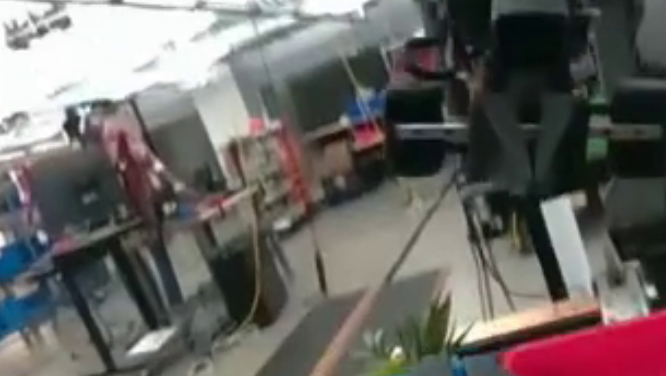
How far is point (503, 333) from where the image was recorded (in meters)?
0.711

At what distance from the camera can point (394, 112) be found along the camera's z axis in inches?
18.46

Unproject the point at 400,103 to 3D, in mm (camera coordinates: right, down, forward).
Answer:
(45, -54, 465)

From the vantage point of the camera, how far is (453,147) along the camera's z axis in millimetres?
455

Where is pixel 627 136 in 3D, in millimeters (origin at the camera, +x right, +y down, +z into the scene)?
(186, -32, 437)

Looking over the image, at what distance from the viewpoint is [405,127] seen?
1.530 ft

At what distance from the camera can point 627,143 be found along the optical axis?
438 mm

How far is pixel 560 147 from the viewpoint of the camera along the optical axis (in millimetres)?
414

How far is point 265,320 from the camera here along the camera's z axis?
11.279ft

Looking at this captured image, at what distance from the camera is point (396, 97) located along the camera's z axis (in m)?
0.466

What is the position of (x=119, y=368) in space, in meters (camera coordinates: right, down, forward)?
(-0.998, 0.849, 3.334)

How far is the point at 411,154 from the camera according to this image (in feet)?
1.528
